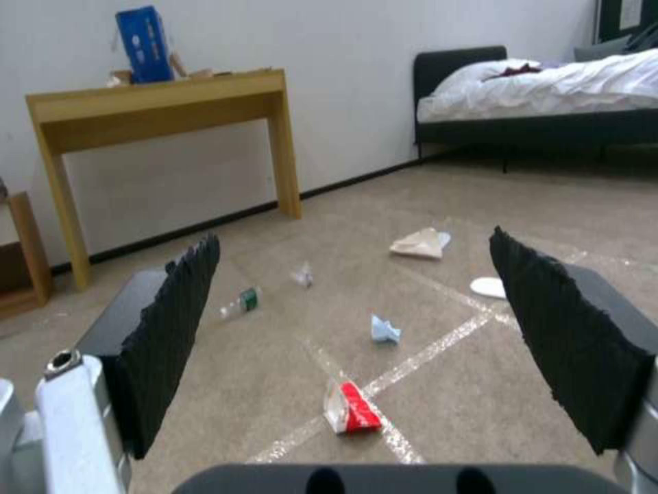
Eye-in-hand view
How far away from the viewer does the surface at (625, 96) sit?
Approx. 1.99 metres
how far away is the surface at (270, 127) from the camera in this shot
Approx. 2.58 metres
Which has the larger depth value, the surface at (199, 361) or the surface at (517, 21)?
The surface at (517, 21)
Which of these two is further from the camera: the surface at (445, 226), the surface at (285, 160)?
The surface at (285, 160)
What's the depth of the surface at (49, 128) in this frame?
Approx. 1.79 metres
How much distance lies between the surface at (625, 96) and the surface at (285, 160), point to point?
Approx. 2.14 metres
